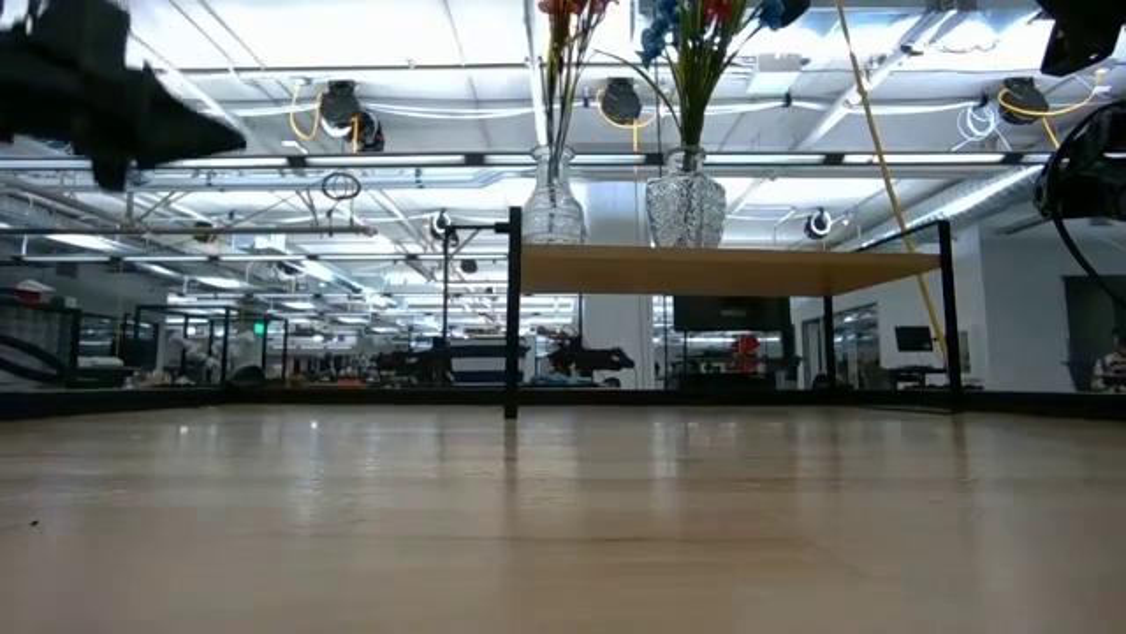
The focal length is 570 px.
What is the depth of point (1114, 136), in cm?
51.1
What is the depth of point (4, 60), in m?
0.353
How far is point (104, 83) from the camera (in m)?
0.328
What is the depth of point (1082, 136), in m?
0.549
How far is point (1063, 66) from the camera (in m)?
0.386
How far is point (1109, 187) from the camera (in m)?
0.524
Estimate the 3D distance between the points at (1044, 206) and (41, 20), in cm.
87.3
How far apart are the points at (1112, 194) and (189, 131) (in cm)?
77.6
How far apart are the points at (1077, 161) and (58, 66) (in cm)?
83.8
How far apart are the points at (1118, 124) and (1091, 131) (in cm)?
3.2
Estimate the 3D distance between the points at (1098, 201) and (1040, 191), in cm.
6.8
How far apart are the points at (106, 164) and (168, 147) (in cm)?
10.4
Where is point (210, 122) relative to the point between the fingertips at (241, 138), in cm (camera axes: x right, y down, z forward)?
-1.1, -0.5, -2.3
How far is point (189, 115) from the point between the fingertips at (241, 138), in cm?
3.9
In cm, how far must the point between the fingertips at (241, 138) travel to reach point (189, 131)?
4.0
